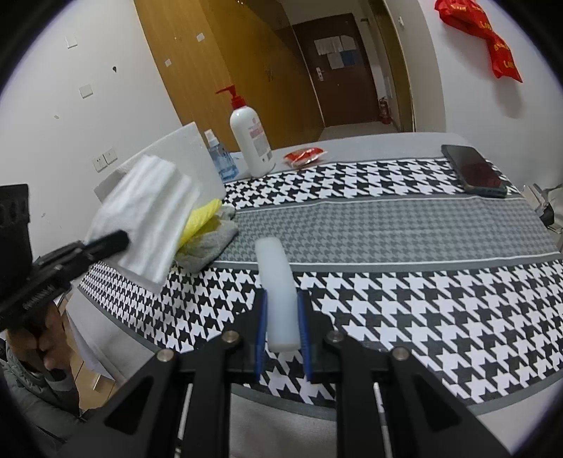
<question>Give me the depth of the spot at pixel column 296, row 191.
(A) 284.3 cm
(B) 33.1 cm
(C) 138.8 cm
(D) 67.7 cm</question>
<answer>B</answer>
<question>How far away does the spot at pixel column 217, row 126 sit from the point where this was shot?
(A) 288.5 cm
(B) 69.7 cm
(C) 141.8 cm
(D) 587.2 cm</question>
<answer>C</answer>
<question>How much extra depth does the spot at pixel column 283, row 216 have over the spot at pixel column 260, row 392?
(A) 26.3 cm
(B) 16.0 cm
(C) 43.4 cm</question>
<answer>B</answer>
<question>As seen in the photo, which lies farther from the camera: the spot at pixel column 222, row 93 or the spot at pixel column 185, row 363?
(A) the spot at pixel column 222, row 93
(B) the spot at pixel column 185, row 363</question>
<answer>A</answer>
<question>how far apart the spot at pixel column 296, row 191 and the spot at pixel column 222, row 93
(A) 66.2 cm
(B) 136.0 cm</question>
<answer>B</answer>
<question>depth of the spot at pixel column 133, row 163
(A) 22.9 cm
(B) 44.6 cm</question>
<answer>A</answer>
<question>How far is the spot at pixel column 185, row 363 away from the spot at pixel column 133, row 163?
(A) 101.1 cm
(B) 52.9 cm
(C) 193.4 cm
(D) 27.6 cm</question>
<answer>D</answer>
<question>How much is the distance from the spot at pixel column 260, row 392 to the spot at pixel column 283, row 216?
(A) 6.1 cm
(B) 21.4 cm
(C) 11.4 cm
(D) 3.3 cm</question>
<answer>B</answer>
